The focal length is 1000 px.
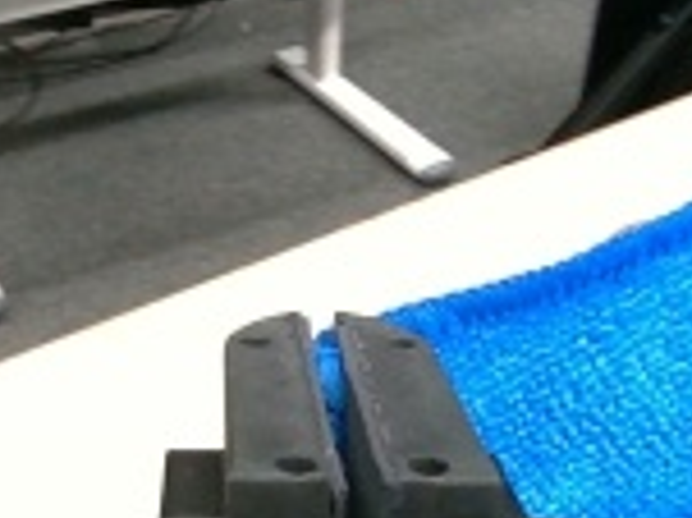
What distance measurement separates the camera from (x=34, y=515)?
0.300 m

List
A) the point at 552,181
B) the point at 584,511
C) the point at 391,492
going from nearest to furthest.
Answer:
1. the point at 391,492
2. the point at 584,511
3. the point at 552,181

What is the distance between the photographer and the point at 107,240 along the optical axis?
57.72 inches

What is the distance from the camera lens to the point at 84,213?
151.9cm

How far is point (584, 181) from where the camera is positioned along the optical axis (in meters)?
0.466

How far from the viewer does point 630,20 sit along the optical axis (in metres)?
1.501

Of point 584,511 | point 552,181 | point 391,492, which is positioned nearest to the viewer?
point 391,492

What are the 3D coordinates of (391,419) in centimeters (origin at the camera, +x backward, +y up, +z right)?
(-8.9, -1.4, 0.4)

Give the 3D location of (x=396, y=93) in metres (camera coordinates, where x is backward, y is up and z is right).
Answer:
(-1.887, 0.299, 0.084)

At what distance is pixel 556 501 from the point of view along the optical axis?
0.166 m

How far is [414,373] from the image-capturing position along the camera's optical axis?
0.101 meters

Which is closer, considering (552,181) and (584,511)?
(584,511)

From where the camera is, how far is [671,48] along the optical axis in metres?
1.341

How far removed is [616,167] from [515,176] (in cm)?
4.8

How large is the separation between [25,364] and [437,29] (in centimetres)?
184.4

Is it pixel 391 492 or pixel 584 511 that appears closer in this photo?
pixel 391 492

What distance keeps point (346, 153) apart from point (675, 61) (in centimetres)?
54.7

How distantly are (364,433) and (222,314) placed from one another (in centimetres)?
29.5

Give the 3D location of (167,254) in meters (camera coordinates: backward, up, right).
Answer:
(-1.447, 0.006, -0.265)

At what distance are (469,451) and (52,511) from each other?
249 mm

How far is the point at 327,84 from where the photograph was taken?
179.8 cm

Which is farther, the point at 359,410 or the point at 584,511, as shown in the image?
the point at 584,511

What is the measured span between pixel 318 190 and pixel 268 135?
0.618ft
